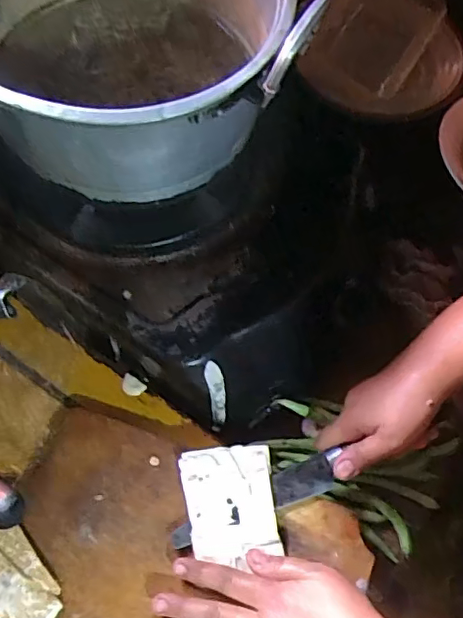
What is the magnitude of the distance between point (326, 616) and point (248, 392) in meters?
0.18

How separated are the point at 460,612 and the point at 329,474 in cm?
27.2

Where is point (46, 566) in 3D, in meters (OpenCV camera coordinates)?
(-0.138, 0.193, 0.421)

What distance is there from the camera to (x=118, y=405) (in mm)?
491

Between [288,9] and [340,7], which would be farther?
[340,7]

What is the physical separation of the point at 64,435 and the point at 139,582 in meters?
0.13

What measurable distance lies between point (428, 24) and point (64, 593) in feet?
2.22

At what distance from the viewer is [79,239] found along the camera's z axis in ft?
1.58

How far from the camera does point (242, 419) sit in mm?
495

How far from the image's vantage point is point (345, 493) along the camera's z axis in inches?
19.04

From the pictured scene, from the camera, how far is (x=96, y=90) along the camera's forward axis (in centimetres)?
46.9

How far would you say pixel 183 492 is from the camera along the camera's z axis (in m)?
0.44

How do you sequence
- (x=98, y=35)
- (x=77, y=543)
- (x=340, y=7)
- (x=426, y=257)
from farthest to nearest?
1. (x=340, y=7)
2. (x=426, y=257)
3. (x=98, y=35)
4. (x=77, y=543)

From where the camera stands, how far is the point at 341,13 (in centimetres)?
63.5

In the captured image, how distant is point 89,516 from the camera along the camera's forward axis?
0.44 meters

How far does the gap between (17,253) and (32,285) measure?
2.9 cm

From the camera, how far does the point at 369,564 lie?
424mm

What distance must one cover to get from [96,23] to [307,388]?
1.208ft

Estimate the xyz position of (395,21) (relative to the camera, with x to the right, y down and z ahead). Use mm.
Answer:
(191, -334, 654)

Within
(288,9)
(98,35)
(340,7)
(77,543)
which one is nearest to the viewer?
(288,9)

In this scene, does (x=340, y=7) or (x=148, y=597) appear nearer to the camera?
(x=148, y=597)

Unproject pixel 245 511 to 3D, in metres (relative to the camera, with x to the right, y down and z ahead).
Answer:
(0.011, 0.158, 0.434)

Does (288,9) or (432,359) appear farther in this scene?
(432,359)
